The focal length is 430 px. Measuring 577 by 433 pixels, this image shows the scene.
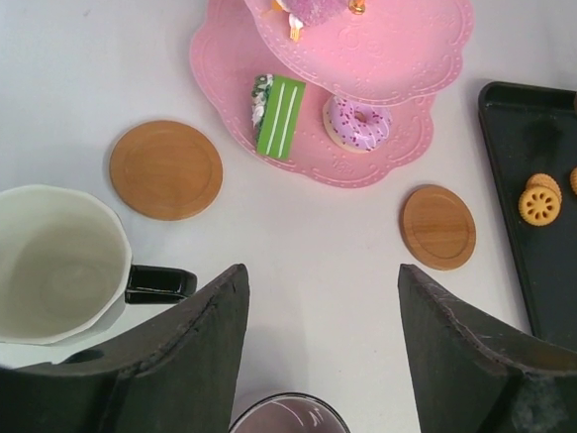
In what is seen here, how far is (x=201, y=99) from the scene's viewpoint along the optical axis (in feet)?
1.331

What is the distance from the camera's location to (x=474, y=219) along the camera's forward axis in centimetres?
44.7

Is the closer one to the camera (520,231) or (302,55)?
(302,55)

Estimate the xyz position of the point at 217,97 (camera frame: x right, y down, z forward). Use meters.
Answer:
(-0.064, -0.108, 0.397)

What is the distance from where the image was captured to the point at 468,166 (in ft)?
1.535

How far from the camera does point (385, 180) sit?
0.431m

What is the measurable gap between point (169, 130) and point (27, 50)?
5.22 inches

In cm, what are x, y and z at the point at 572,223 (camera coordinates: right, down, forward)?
(34.4, 0.8, 48.3)

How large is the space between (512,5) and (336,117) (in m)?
0.391

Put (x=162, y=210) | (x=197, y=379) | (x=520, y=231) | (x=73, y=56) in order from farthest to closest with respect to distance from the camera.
(x=520, y=231) > (x=73, y=56) > (x=162, y=210) > (x=197, y=379)

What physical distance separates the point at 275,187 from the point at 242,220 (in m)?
0.045

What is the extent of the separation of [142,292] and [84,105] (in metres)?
0.205

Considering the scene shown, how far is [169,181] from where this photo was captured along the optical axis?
369 millimetres

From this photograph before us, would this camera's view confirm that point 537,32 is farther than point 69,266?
Yes

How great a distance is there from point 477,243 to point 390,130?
152 millimetres

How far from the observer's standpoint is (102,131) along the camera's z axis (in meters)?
0.372

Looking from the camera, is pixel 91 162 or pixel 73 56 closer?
pixel 91 162

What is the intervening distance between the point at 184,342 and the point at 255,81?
331 mm

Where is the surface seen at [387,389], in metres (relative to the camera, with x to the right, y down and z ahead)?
(0.087, 0.152, 0.364)

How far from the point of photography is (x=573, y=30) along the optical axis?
24.00 inches

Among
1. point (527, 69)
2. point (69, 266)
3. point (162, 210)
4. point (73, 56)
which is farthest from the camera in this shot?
point (527, 69)

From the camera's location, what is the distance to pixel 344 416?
34.8 cm

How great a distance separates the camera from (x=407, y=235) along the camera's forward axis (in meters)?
0.411
